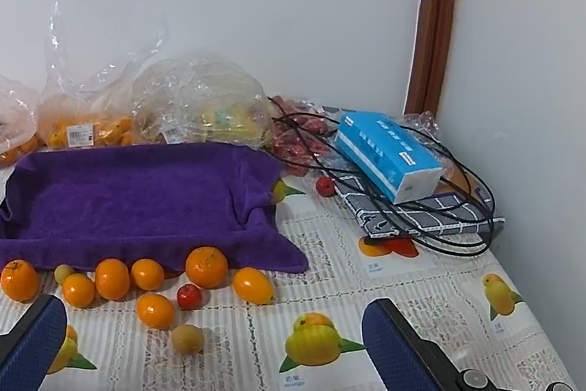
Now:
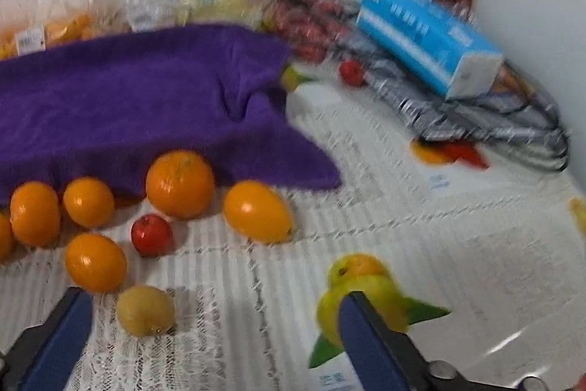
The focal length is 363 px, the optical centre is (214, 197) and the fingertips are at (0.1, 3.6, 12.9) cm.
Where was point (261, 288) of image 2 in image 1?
[254, 330]
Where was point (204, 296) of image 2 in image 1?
[220, 333]
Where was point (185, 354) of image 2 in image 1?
[210, 363]
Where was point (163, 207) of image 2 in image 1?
[195, 281]
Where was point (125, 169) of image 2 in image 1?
[171, 255]
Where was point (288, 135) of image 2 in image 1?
[276, 239]
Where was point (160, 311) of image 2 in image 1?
[198, 340]
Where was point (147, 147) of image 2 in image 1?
[184, 242]
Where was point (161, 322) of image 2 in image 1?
[198, 346]
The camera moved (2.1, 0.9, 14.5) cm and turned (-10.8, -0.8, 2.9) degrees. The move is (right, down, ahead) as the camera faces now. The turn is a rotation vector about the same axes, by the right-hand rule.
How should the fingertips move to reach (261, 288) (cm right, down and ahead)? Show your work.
Same point in image 1: (254, 330)
Lens distortion: too large to triangulate
Depth: about 19.3 cm
Right of the camera: about 2.6 cm
Down from the camera: about 5.0 cm
From the fingertips = (right, down, depth) - fingertips = (2.6, 5.0, 19.3) - (0.1, 3.6, 12.9) = (2.5, 1.4, 6.4) cm
If I closed now, would that point be between the fingertips? no
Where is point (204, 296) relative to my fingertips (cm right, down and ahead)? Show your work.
Same point in image 1: (220, 333)
Lens distortion: too large to triangulate
Depth: about 19.2 cm
Right of the camera: about -0.6 cm
Down from the camera: about 5.4 cm
From the fingertips = (right, down, depth) - fingertips = (-0.6, 5.4, 19.2) - (0.1, 3.6, 12.9) = (-0.7, 1.8, 6.3) cm
If I closed now, would that point be between the fingertips? no
